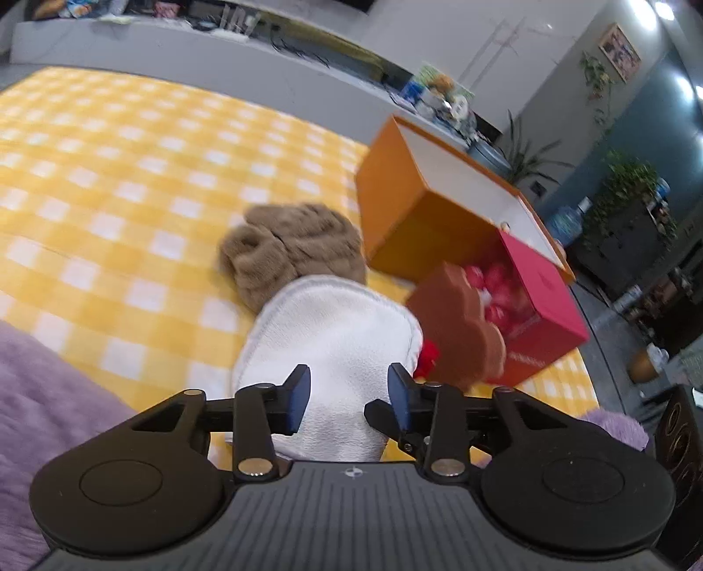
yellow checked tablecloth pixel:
110,185
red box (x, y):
545,299
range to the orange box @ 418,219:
31.5 cm.
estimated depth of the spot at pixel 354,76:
158.6 cm.
